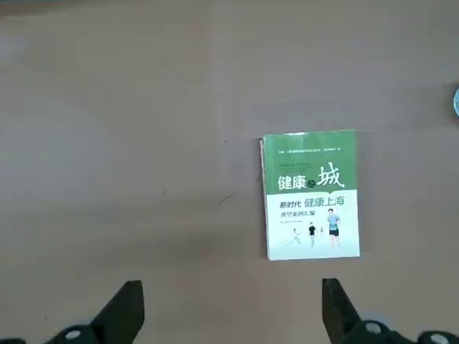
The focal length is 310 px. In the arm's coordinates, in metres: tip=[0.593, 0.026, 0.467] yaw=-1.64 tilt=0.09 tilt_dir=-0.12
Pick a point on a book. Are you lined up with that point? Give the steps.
Book: pixel (309, 168)
Spot straight below the gripper: (247, 195)
Error right in the image ≈ 0.116 m
Error up in the image ≈ 0.052 m
Image right, in the arm's axes = (cos(yaw), sin(yaw)) = (cos(-1.64), sin(-1.64)) = (-0.069, -0.998)
Image up, in the arm's axes = (-sin(yaw), cos(yaw)) = (0.998, -0.069)
Move = error right × image right + error up × image up = 0.116 × (-0.069, -0.998) + 0.052 × (0.998, -0.069) = (0.044, -0.119) m
New position = tip + move = (0.593, 0.026) + (0.044, -0.119) = (0.637, -0.093) m
Distance to move = √(0.044² + (-0.119)²) = 0.127 m
Lined up (within 0.02 m)? 0.127 ≥ 0.02, so no
